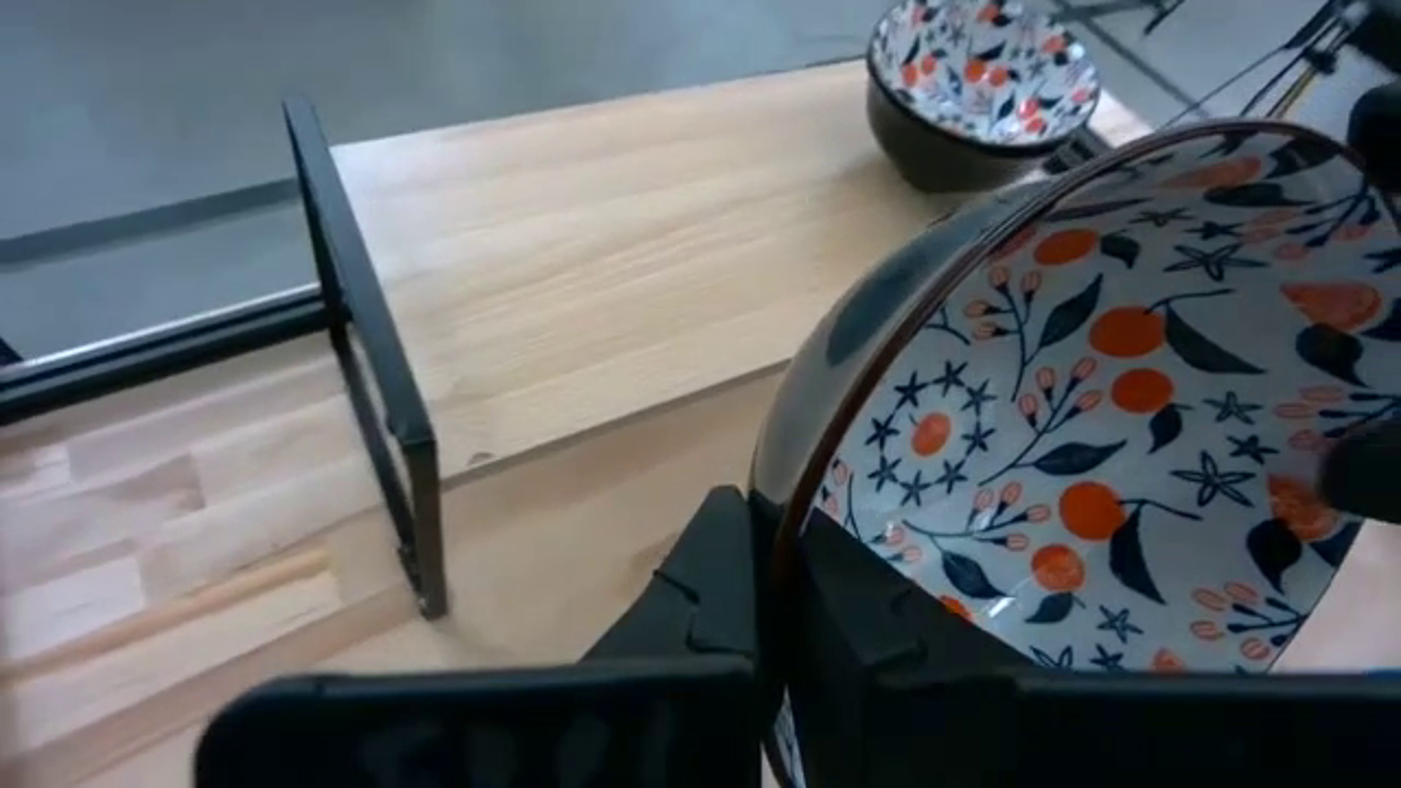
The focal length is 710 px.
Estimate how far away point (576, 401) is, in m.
0.294
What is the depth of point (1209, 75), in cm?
277.8
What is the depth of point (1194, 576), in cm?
15.3
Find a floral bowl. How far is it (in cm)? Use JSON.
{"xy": [986, 77], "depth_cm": 40.9}
